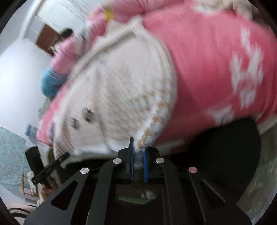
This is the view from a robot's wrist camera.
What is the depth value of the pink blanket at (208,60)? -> roughly 3.9 in
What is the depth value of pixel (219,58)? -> roughly 3.5 in
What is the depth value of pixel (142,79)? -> roughly 6.0 in
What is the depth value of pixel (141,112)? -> roughly 5.8 in
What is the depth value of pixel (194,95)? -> roughly 4.6 in
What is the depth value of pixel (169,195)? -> roughly 1.8 in
